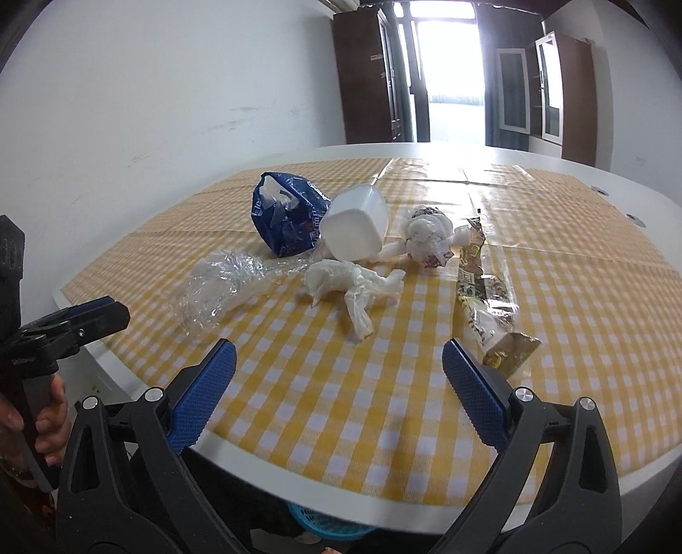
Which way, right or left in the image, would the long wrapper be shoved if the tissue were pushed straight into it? right
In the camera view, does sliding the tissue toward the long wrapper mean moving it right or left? right
